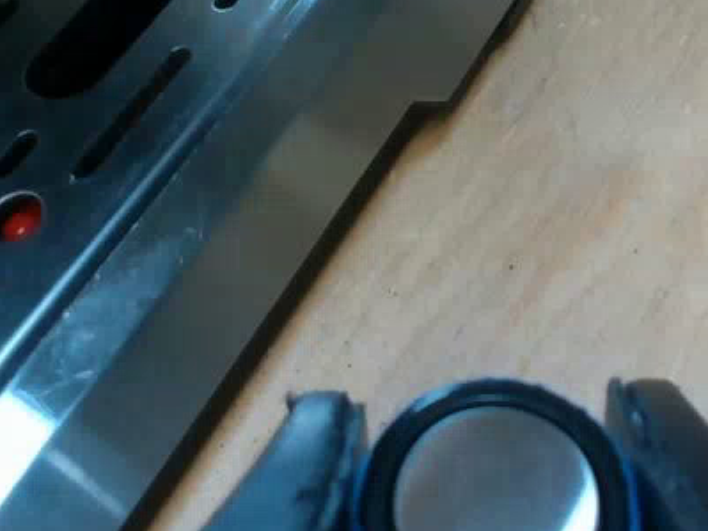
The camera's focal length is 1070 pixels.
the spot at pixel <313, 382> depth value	0.23 meters
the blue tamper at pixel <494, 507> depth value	0.10 meters
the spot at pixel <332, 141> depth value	0.23 meters
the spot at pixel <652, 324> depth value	0.22 meters
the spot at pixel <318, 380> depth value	0.23 meters
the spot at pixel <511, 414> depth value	0.10 meters
